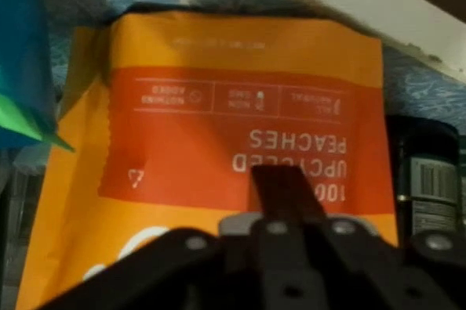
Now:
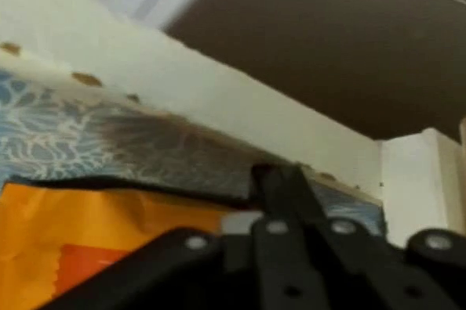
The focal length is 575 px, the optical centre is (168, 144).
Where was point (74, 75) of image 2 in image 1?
out of view
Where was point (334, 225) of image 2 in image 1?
on the gripper
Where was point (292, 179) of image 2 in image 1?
on the gripper
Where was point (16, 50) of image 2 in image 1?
out of view
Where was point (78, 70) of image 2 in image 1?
out of view
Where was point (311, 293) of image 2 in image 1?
on the gripper
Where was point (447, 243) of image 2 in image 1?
on the gripper
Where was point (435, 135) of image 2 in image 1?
out of view
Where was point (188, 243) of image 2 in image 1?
on the gripper
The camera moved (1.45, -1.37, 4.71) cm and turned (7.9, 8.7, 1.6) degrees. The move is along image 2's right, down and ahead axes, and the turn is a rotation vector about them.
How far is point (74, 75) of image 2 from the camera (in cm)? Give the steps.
In image 1: out of view, so can't triangulate
Estimated depth ≈ 12.2 cm
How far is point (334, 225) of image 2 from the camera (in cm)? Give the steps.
In image 1: it moves with the camera, so can't triangulate
Estimated depth ≈ 12.9 cm
